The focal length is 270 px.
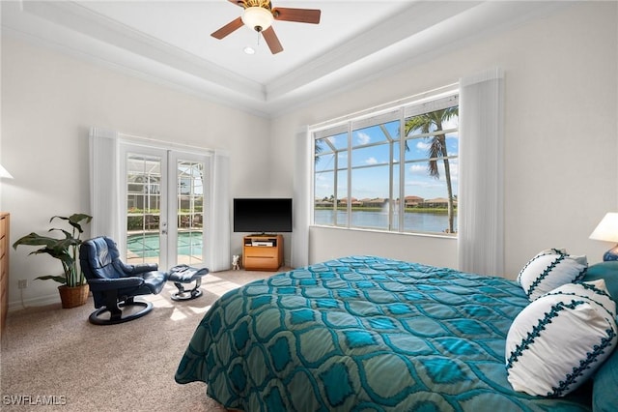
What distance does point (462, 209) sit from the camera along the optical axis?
10.4 feet

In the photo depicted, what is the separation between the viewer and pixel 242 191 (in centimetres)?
532

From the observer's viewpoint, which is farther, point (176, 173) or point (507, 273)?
point (176, 173)

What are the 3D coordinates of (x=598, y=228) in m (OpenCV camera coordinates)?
(2.25, 0.18, 2.11)

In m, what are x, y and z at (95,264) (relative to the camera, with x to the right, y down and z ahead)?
(-2.19, 0.60, 2.78)

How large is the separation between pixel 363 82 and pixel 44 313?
4.98m

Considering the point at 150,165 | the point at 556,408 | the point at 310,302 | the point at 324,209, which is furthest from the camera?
the point at 324,209

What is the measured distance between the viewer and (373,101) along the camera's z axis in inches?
161

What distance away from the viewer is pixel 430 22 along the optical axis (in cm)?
293

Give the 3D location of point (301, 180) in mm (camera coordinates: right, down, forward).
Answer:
(-134, -475, 5039)

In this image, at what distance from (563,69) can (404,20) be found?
1642 millimetres

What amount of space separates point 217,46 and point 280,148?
7.26 ft

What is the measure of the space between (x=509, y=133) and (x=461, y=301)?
229 cm

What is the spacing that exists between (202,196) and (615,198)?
17.0 ft

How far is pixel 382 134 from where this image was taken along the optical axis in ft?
13.8

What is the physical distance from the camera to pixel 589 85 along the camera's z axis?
8.11 feet

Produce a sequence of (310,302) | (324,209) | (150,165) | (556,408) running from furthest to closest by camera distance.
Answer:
1. (324,209)
2. (150,165)
3. (310,302)
4. (556,408)

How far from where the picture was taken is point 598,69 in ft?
7.98

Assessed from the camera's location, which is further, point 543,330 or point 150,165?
point 150,165

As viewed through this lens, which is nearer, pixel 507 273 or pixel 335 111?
pixel 507 273

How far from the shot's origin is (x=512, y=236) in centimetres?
290

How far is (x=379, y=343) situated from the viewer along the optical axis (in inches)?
42.7

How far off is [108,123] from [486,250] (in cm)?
504
